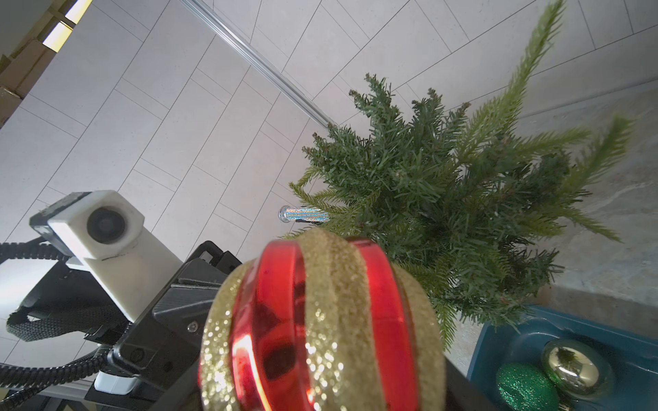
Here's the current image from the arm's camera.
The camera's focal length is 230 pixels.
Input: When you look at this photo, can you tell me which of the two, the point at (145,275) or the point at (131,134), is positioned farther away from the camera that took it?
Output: The point at (131,134).
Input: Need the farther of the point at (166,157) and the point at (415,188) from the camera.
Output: The point at (166,157).
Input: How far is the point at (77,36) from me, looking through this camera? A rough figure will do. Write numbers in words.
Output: Six hundred seven millimetres.
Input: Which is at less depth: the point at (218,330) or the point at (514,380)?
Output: The point at (218,330).
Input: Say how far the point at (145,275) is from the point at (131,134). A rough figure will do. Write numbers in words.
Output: Six hundred eighty-seven millimetres.
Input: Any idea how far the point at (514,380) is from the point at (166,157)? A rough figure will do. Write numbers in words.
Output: Eight hundred ninety-two millimetres.
